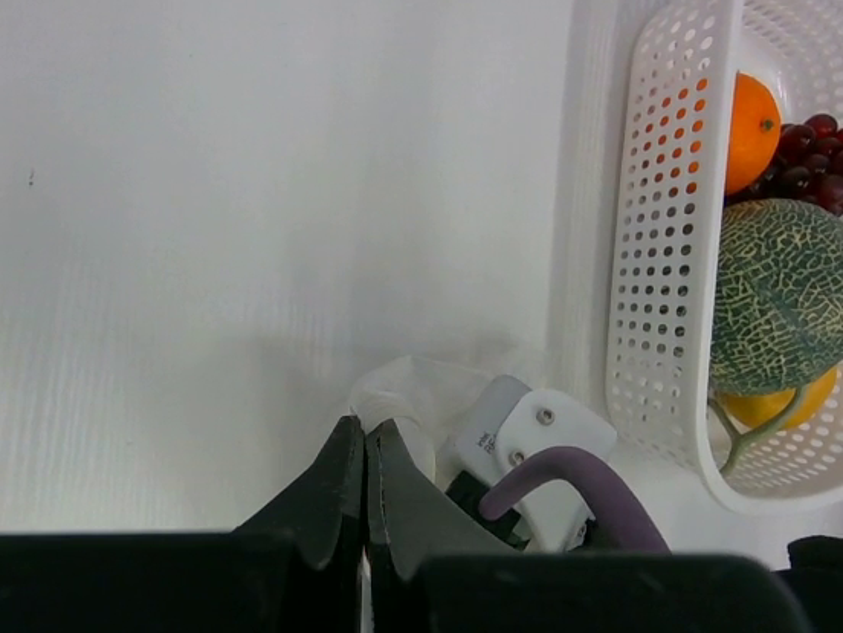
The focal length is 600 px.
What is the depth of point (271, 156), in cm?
28.6
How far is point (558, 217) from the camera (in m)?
0.376
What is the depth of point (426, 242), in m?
0.332
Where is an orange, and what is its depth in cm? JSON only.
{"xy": [756, 124], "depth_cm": 34.8}
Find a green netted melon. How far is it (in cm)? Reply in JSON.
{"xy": [779, 259], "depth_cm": 31.7}
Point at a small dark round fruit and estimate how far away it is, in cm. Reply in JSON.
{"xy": [797, 139], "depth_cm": 39.8}
